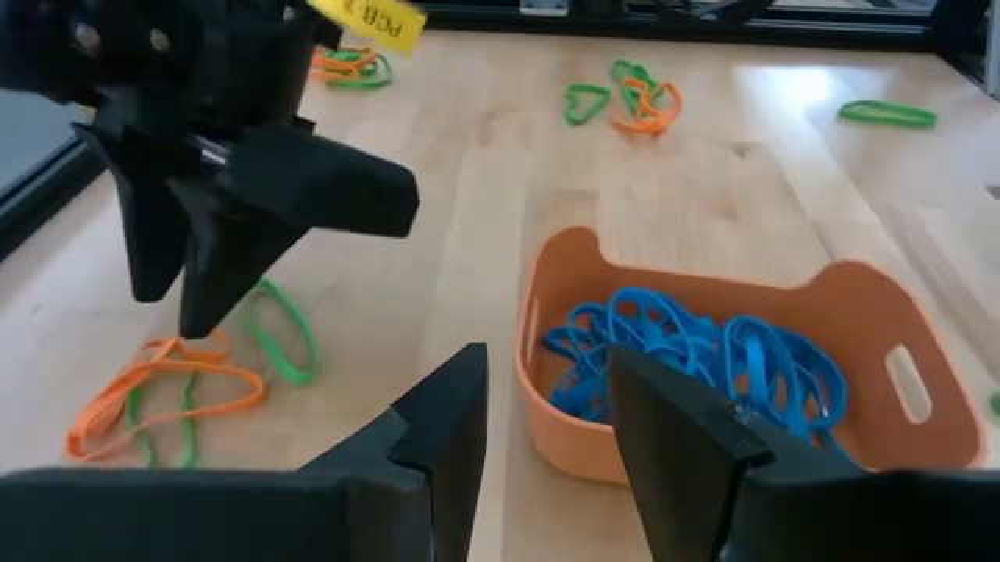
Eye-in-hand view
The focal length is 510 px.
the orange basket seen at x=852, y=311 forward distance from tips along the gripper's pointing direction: 108 millimetres
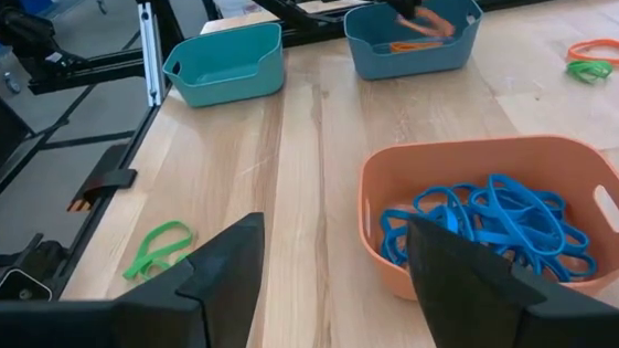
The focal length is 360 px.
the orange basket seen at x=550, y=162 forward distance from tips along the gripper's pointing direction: 141 millimetres
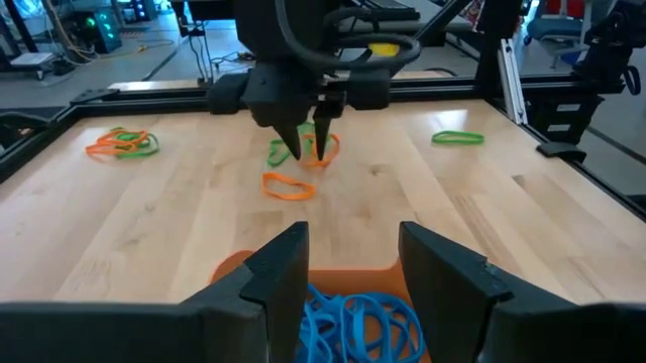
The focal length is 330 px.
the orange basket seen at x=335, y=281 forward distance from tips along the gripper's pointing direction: 107 millimetres
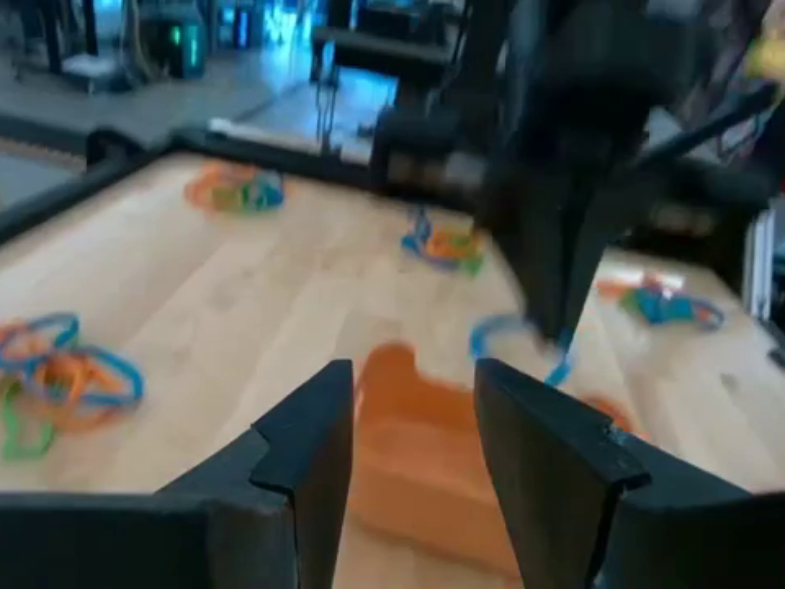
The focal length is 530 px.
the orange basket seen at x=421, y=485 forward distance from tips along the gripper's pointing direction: 97 millimetres
